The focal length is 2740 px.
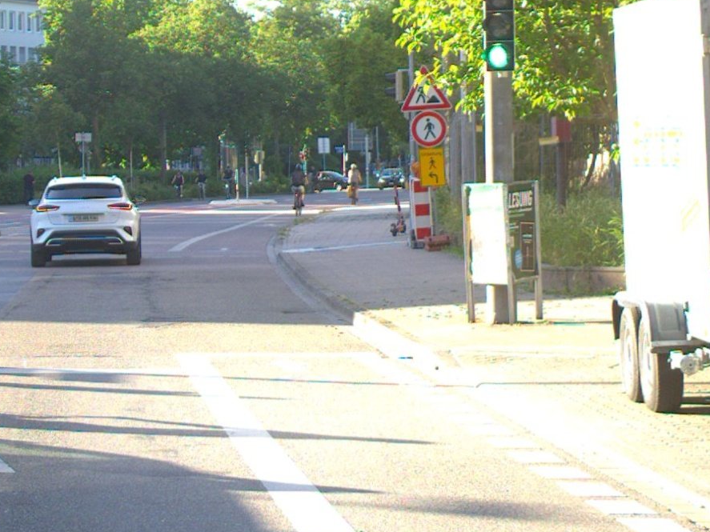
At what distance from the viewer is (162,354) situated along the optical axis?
24.2 metres

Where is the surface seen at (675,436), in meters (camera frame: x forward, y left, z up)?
(16.06, -1.86, -0.98)

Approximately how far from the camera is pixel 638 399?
60.3ft

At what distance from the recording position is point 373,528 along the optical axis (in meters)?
12.3

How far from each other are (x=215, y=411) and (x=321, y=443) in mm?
2256

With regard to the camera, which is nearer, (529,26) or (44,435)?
(44,435)

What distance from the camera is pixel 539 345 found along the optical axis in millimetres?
23202

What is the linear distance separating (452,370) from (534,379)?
5.74ft

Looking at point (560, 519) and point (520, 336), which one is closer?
point (560, 519)

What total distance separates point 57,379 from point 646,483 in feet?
24.4

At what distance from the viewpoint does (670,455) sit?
15265mm

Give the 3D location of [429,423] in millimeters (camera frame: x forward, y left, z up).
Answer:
(17380, -470, -985)

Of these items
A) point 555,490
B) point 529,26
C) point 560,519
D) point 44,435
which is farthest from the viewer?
point 529,26

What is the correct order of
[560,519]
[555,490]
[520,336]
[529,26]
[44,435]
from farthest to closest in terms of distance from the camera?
1. [529,26]
2. [520,336]
3. [44,435]
4. [555,490]
5. [560,519]

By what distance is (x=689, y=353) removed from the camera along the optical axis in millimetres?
16400

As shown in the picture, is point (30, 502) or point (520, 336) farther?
point (520, 336)

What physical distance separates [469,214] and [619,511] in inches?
1261

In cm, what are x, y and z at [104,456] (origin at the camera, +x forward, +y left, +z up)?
(1531, 140, -106)

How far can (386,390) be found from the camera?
20.0 meters

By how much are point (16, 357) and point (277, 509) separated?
11.0m

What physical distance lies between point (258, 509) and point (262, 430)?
3984 mm

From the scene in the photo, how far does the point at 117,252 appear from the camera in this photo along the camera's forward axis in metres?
44.4

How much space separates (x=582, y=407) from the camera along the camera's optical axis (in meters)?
18.0
